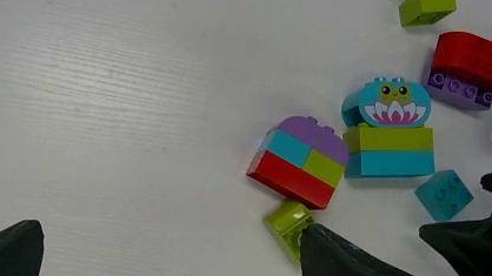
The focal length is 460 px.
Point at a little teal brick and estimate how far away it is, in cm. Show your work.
Location: (444, 195)
Opposite edges: (426, 209), (461, 182)
Apparent size = √((461 - 426)² + (209 - 182)²) = 44 px
True size ≈ 3.5 cm
Depth = focal length × true size / apparent size = 460 × 3.5 / 44 = 36.6 cm
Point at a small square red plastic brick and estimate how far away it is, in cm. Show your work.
Location: (476, 60)
Opposite edges: (464, 79), (479, 36)
Apparent size = √((479 - 464)² + (79 - 36)²) = 46 px
True size ≈ 3.5 cm
Depth = focal length × true size / apparent size = 460 × 3.5 / 46 = 35.0 cm
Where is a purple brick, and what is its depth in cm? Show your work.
Location: (303, 128)
Opposite edges: (286, 119), (347, 152)
Apparent size = √((347 - 286)² + (152 - 119)²) = 69 px
True size ≈ 5.5 cm
Depth = focal length × true size / apparent size = 460 × 5.5 / 69 = 36.7 cm
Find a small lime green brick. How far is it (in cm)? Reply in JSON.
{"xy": [429, 5], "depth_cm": 37.5}
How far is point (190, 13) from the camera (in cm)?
38.4
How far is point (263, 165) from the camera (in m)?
0.348
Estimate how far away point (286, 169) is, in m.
0.350
